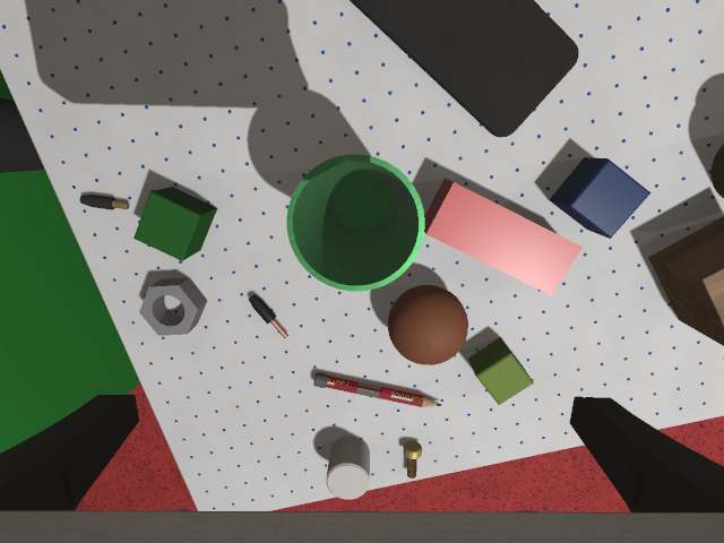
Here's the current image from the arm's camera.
Is it the block at (499,236) or the plug at (266,313) that's farther from the camera? Answer: the plug
Determine whether the cube at (174,223) or the pencil at (372,390) is closer to the camera. Answer: the cube
is the spot at (376,353) behind the spot at (532,87) depth-wise Answer: yes
